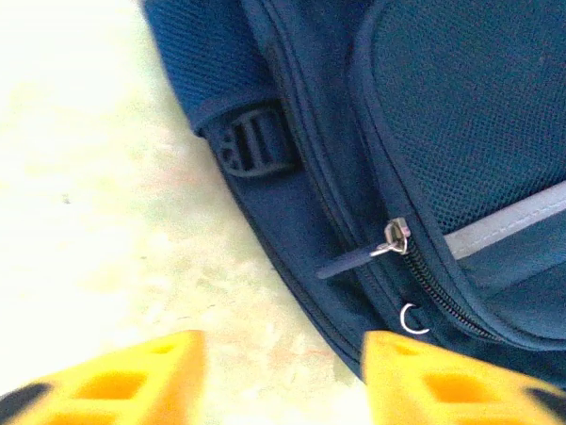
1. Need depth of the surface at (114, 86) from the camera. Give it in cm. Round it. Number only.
22
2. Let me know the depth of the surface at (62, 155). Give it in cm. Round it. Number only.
20
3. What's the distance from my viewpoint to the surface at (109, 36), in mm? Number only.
220
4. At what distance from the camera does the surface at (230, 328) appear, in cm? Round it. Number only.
21
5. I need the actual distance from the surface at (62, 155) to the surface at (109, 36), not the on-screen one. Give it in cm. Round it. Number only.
8
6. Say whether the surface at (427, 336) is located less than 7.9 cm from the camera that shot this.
No.
